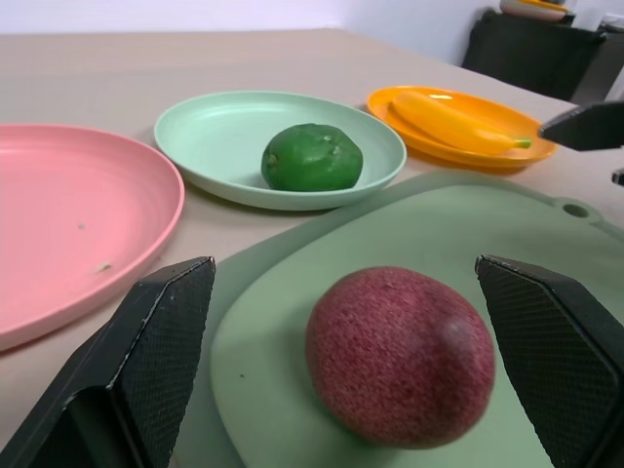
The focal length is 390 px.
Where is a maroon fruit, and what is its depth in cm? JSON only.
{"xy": [400, 350], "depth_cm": 10.7}
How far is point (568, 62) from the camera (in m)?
0.90
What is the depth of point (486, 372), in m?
0.11
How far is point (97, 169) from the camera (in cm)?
25.2
